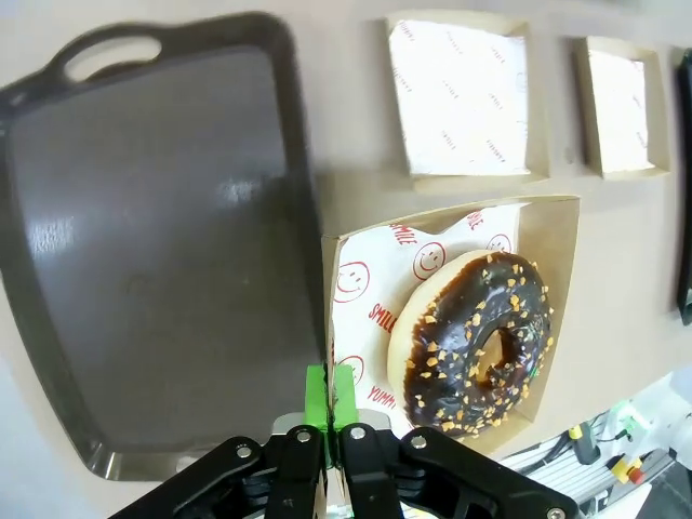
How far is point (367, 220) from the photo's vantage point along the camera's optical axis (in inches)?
12.60

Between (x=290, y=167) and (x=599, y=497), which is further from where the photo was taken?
(x=599, y=497)

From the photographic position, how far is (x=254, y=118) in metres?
0.277

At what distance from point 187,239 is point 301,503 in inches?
9.98

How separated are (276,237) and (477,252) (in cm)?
18.1

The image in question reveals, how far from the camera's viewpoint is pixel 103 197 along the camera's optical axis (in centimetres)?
27.1

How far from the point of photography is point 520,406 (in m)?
0.202

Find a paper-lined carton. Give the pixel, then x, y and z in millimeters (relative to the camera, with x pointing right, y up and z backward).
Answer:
(557, 271), at (114, -2, -184)

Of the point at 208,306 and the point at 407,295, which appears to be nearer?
the point at 407,295

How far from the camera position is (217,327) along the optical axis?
1.035ft

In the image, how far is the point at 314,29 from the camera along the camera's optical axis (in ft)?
0.897

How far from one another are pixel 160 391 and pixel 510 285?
30.8 cm

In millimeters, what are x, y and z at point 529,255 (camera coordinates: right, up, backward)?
(96, 6, -183)

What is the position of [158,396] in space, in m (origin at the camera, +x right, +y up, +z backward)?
(-0.167, -0.119, -0.324)

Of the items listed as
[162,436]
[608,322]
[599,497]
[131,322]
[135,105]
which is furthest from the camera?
[599,497]

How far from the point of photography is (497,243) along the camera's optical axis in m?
0.170

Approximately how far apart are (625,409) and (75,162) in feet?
3.262

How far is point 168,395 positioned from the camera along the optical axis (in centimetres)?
32.5
